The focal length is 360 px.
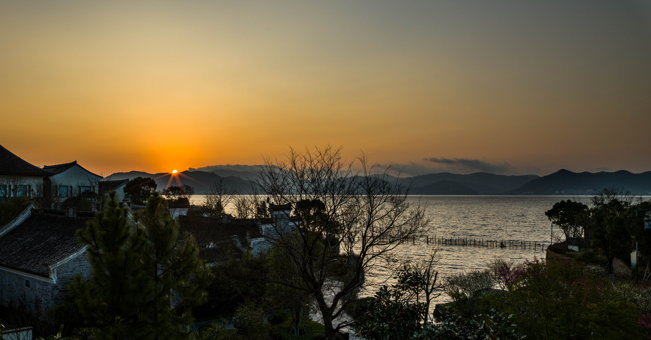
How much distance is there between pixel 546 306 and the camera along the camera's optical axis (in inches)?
724

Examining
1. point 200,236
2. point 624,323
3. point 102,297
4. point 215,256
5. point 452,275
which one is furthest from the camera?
point 452,275

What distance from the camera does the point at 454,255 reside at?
7669 centimetres

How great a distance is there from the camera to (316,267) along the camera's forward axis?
20.4m

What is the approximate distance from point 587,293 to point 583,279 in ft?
13.5

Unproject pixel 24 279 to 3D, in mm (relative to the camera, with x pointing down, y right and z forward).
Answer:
(7768, -21364, 25672)

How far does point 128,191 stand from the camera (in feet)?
252

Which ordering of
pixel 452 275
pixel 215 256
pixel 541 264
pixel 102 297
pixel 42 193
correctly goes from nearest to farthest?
pixel 102 297 < pixel 541 264 < pixel 215 256 < pixel 452 275 < pixel 42 193

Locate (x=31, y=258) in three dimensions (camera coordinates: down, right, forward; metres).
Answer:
(6.57, -21.70, 26.75)

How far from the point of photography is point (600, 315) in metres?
16.8

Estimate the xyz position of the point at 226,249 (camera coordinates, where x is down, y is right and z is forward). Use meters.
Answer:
(7.46, -9.26, 33.75)

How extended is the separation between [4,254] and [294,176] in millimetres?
26416

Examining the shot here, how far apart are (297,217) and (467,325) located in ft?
96.5

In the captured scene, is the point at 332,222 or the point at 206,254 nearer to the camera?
the point at 332,222

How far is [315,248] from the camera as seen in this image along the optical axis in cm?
2395

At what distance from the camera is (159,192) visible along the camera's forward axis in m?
15.2

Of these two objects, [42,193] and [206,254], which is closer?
[206,254]

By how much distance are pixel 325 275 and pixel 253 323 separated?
224 inches

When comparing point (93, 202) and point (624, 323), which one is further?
point (93, 202)

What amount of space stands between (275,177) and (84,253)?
14991 mm

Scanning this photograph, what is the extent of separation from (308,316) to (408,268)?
1576cm

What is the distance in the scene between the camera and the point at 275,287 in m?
24.2

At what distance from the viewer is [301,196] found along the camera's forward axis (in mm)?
19891
